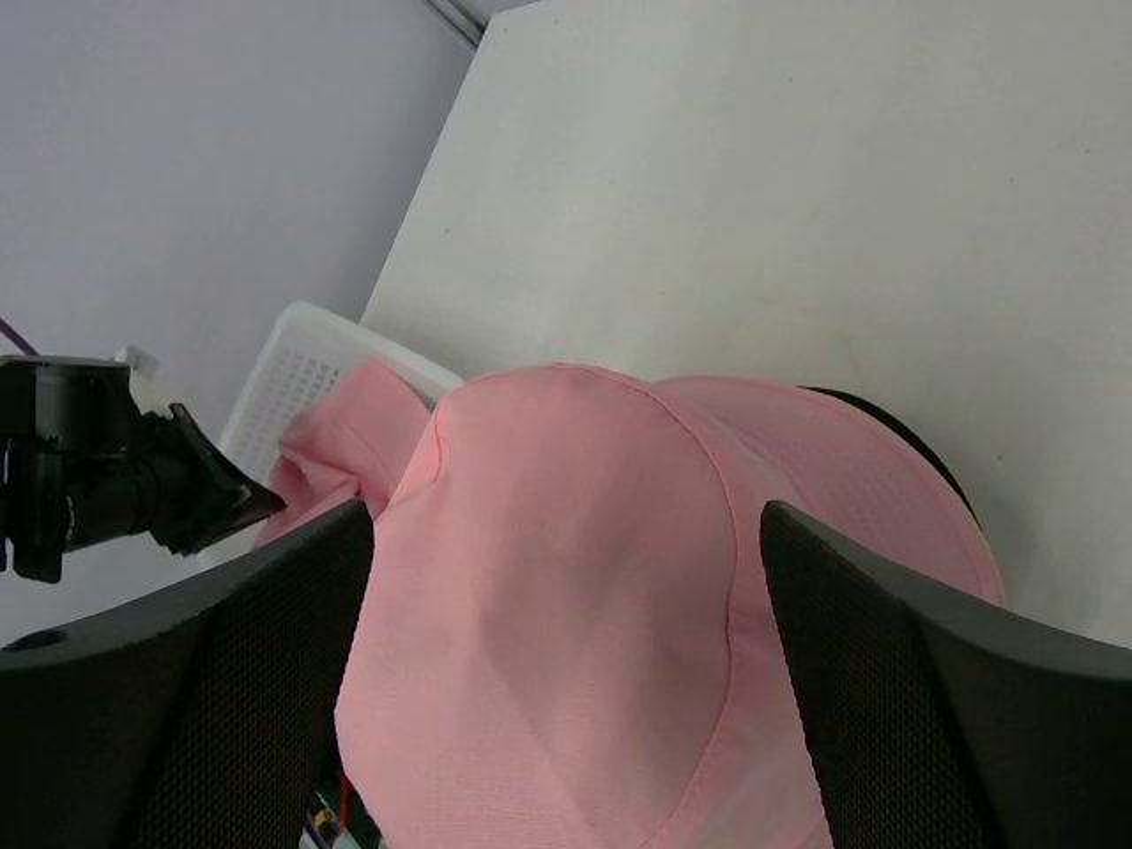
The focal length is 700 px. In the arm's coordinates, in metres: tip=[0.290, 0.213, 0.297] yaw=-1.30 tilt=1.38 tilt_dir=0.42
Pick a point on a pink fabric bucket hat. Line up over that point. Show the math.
Pink fabric bucket hat: pixel (568, 681)
Going straight down, the gripper lands at: (702, 566)
Offset right in the image ≈ -0.034 m
Offset up in the image ≈ -0.030 m
Image right, in the arm's axes = (cos(yaw), sin(yaw)) = (cos(-1.30), sin(-1.30)) = (0.267, -0.964)
Image up, in the arm's axes = (-sin(yaw), cos(yaw)) = (0.964, 0.267)
Move = offset right × image right + offset up × image up = -0.034 × (0.267, -0.964) + (-0.030) × (0.964, 0.267) = (-0.038, 0.025) m
New position = tip + move = (0.290, 0.213) + (-0.038, 0.025) = (0.252, 0.238) m
Distance to move = √((-0.038)² + 0.025²) = 0.045 m
Already lined up (within 0.02 m)? 0.045 ≥ 0.02, so no
